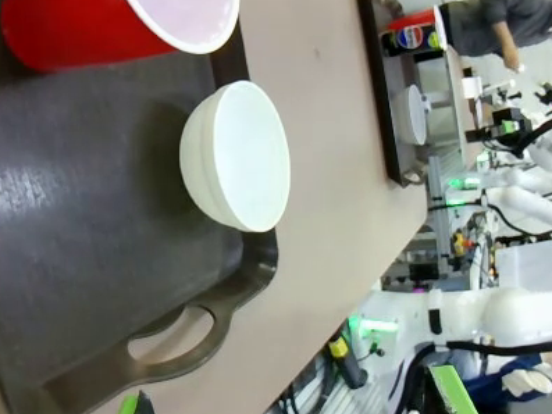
What's the camera depth reading for the tray at [32, 218] (cm)? Number only.

25.4

What's the distance to the spot at pixel [417, 302] from the camera position (cm)? Number only.

107.7

checking depth order, the spot at pixel [328, 266] or the spot at pixel [7, 271] nearer the camera?

spot at pixel [7, 271]

So is the spot at pixel [305, 261] further from the camera than 20 cm, would you say?

yep

